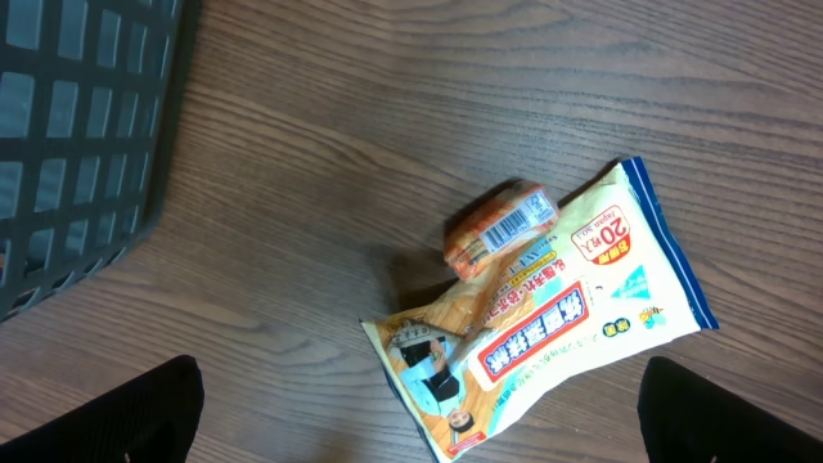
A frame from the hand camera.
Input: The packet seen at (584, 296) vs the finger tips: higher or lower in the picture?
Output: Higher.
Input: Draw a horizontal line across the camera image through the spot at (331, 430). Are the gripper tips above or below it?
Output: Above.
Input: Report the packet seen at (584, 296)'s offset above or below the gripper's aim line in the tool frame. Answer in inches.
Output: Down: 3.6 in.
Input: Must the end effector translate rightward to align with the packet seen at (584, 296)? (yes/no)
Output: Yes
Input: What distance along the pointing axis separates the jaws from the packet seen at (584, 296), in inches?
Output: About 6.5 in.
